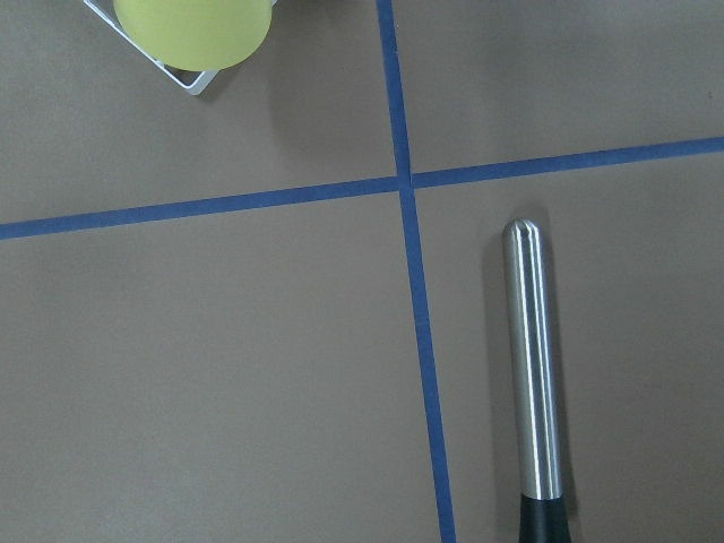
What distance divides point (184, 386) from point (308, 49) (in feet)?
0.770

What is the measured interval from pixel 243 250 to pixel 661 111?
0.287 metres

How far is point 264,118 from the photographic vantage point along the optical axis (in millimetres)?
342

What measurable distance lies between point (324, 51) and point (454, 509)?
31.3 cm

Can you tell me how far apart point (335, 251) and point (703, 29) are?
0.281 metres

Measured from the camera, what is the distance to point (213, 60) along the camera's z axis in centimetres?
25.3

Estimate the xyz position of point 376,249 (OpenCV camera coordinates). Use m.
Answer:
(0.009, -0.017, 0.345)

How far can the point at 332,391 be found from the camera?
347 millimetres

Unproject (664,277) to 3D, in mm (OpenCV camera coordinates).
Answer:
(198, 2, 345)

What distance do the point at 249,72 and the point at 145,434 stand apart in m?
0.247

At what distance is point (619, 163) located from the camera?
1.127 ft

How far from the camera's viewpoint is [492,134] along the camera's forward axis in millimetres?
343

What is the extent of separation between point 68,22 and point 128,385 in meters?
0.240

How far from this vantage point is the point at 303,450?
0.348 m

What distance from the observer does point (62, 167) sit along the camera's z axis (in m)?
0.343

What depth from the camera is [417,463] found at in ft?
1.142

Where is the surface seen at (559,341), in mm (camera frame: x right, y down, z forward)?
(130, 44, 347)

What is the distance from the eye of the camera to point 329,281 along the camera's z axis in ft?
1.132
